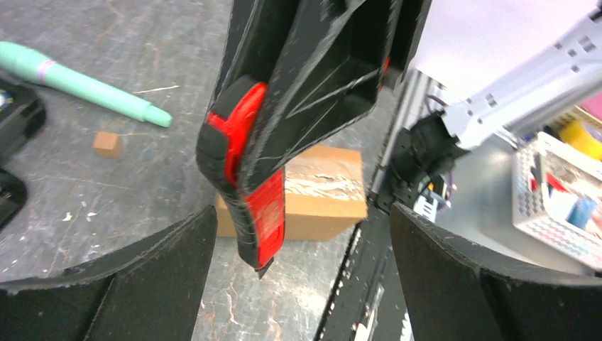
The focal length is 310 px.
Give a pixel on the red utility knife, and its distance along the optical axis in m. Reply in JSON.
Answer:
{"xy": [268, 219], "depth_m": 0.176}

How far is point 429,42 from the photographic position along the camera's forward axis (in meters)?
0.691

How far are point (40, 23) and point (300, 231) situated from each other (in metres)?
0.525

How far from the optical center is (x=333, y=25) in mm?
101

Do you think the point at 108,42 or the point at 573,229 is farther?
the point at 573,229

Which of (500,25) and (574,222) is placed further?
(500,25)

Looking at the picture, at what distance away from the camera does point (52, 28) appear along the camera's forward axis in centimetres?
48.6

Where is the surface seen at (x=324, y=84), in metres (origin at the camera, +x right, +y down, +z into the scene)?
(0.008, -0.037, 0.132)

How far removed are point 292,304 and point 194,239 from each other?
0.341m

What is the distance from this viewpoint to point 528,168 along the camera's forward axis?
634mm

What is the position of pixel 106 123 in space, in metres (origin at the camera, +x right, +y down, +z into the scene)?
(-0.291, -0.069, 0.445)

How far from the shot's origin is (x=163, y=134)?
18.36 inches

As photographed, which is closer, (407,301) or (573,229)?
(407,301)

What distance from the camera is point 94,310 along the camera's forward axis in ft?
0.202

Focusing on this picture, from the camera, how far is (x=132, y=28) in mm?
535

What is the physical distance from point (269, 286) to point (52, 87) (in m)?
0.413

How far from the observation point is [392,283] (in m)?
0.475

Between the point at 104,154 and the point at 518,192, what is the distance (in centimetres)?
75.8
